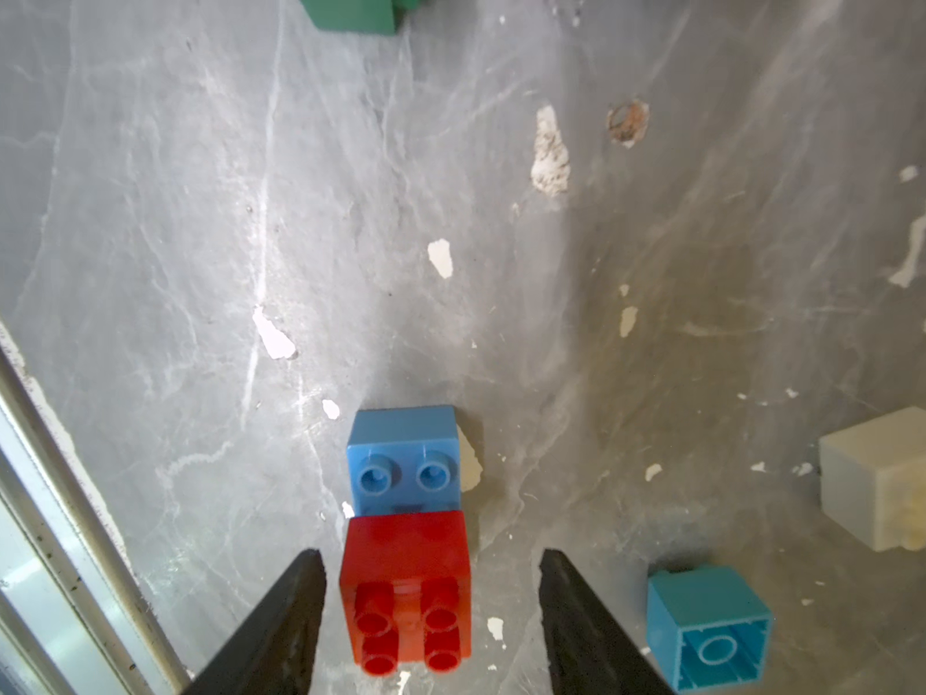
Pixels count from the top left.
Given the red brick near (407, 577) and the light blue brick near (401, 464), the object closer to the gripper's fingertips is the red brick.
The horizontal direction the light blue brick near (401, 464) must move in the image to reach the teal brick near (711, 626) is right.
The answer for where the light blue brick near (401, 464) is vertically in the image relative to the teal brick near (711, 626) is up.
